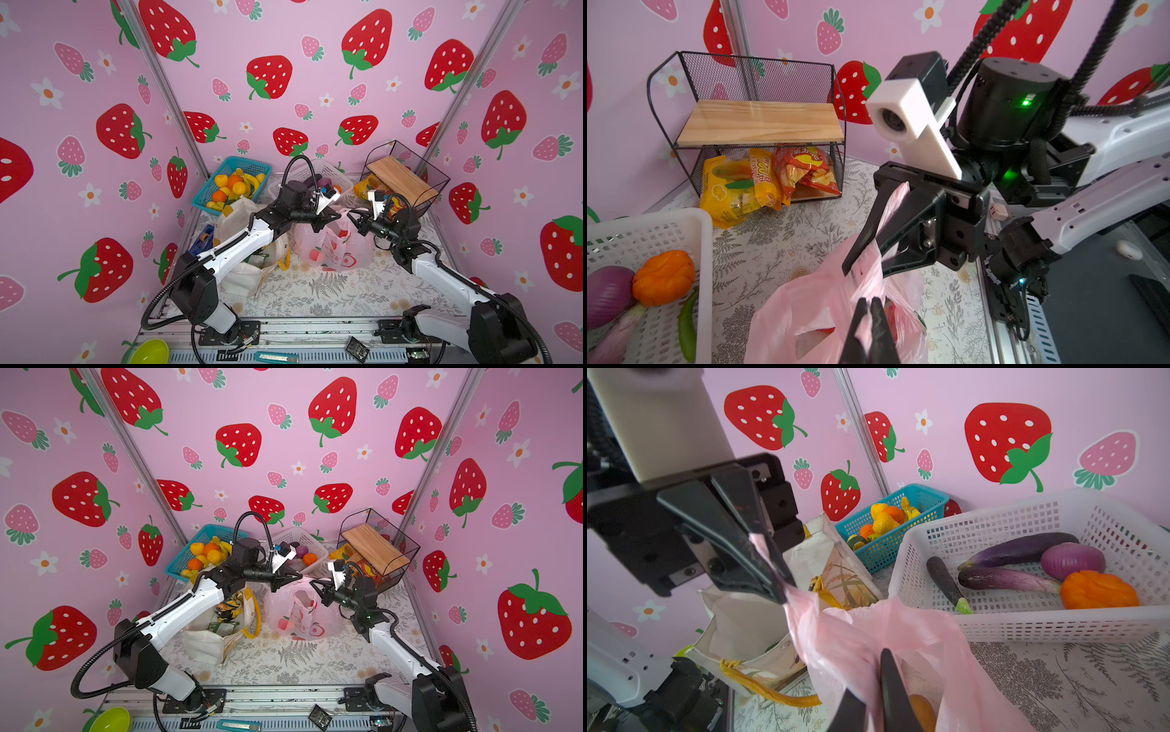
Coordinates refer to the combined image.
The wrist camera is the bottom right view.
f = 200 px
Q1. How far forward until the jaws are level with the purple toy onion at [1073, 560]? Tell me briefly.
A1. 200 millimetres forward.

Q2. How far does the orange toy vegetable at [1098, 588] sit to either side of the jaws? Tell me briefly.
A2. About 292 millimetres right, I think.

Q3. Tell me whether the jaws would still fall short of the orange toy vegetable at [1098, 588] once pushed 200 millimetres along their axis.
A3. No

